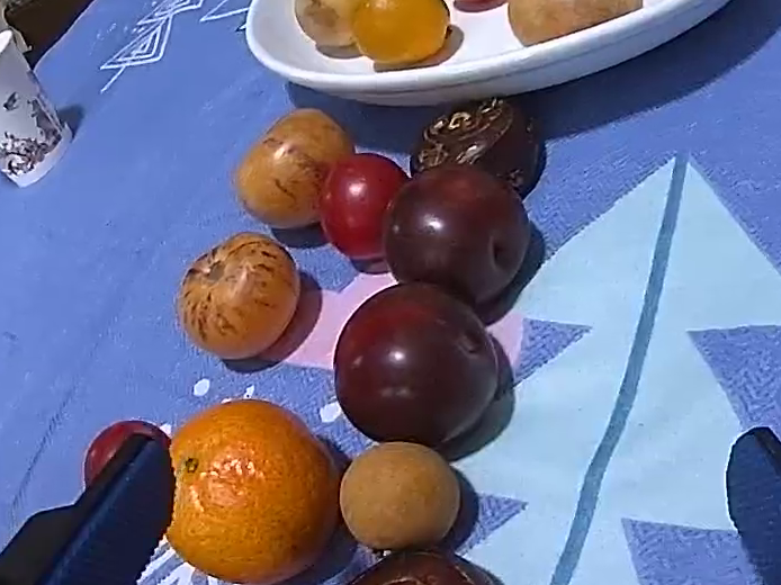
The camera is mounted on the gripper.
(1) What horizontal direction, left or right, takes the tan round fruit @ column 402, row 494 to the orange @ column 252, row 478 in this picture?
Solution: left
(2) Is the tan round fruit @ column 402, row 494 narrower than 0.01 m or not? Answer yes or no.
Solution: no
